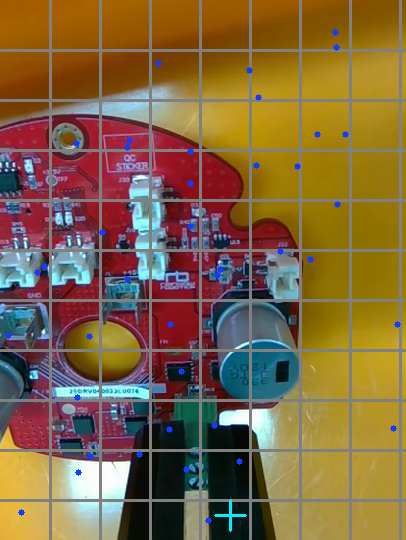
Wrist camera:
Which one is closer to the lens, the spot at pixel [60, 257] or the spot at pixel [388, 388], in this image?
The spot at pixel [60, 257]
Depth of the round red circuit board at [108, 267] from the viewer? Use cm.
9.8 cm
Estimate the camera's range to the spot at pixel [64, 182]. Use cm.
9.0 cm
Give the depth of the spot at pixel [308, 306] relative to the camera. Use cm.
10.9 cm
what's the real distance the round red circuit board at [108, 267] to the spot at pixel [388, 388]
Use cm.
7.9 cm
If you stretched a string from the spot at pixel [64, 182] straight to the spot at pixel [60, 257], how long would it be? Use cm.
1.6 cm
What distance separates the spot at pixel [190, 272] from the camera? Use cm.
9.9 cm
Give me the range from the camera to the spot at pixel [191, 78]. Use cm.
9.0 cm
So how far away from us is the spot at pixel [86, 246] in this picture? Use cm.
9.5 cm
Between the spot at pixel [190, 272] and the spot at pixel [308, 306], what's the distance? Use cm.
3.2 cm
